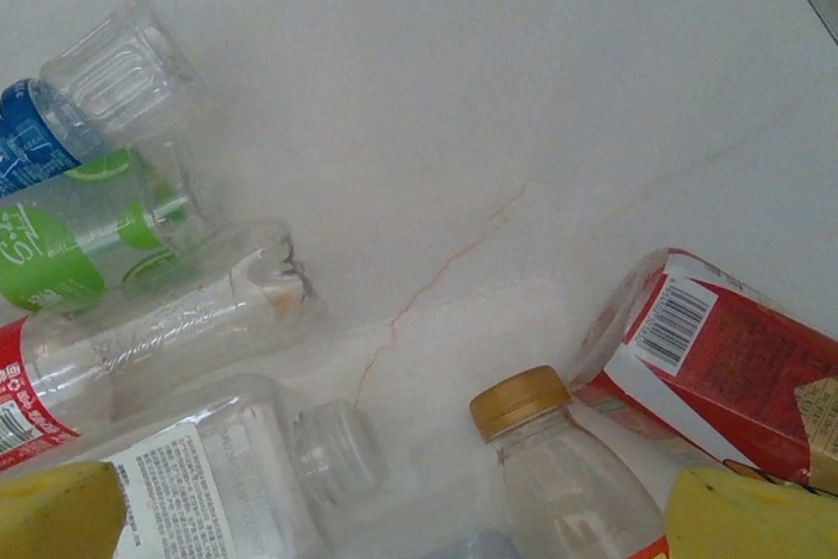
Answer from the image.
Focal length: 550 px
With col = int(2 * x / width), which index would the red-labelled bottle at column 726, row 364 get, column 0 or column 1?

column 1

If a wipe transition reveals the image starting from the right edge, is the gripper revealed before or after the gold-capped bottle at column 570, row 492?

after

Moving the gold-capped bottle at column 570, row 492 the least distance sideways to touch a side border, which border, left or right, would it touch?

right

